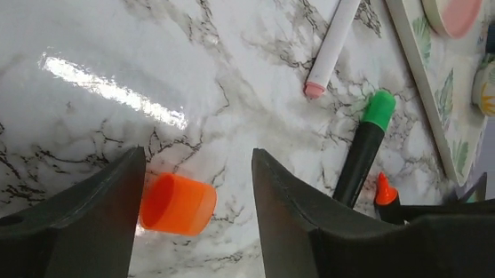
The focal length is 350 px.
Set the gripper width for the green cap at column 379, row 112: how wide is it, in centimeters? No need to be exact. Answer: Roughly 2cm.
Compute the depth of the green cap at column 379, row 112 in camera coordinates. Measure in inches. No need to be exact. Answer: Roughly 11in.
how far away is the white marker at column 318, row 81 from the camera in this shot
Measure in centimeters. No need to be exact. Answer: Roughly 23cm.
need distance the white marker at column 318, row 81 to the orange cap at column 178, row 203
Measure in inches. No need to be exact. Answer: Roughly 5in.
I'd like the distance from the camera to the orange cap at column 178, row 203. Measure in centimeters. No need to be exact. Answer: Roughly 15cm.
